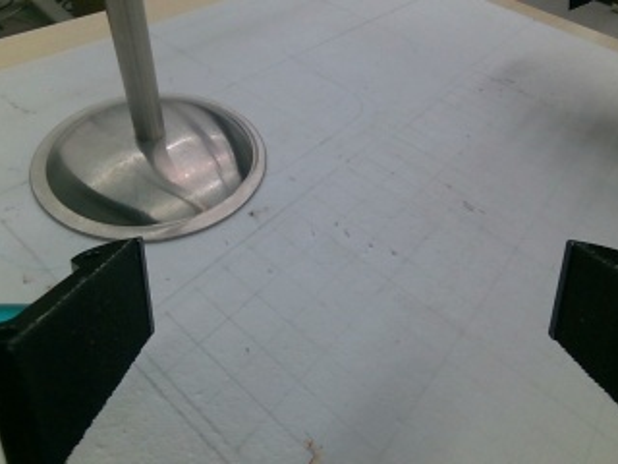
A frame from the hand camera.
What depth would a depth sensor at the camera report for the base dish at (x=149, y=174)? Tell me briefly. Estimated at 26.1 centimeters.
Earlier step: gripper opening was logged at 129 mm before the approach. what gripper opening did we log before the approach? The logged gripper opening was 129 mm.
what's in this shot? A shiny round metal piece with a rod rising from it sits on a scuffed white surface marked with faint lines, with black gripper fingers at both sides.
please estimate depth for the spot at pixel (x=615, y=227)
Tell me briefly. Approximately 29.2 centimeters.
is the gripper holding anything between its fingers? No, nothing between them
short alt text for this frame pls Metal dish with upright rod on a white table
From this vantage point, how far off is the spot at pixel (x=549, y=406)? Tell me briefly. Close to 20.2 centimeters.
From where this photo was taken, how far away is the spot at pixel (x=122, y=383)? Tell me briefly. 18.5 centimeters or so.
